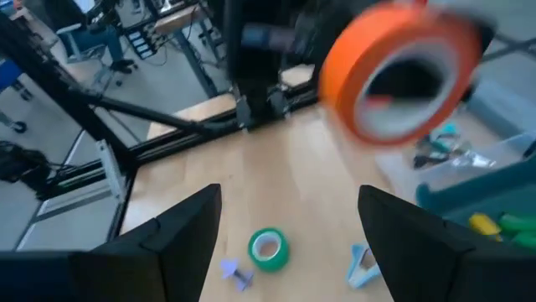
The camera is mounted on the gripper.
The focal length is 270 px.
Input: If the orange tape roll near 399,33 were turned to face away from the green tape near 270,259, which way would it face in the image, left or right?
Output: right
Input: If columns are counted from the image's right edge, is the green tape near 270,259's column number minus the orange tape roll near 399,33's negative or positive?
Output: positive
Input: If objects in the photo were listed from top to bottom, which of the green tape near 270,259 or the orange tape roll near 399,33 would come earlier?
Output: the orange tape roll
